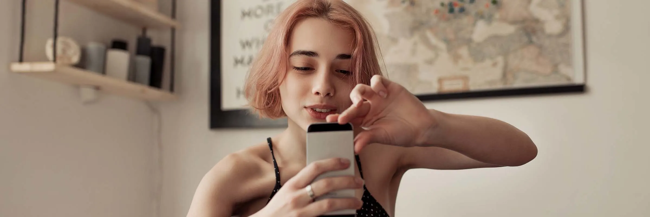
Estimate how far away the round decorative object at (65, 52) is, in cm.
137.7
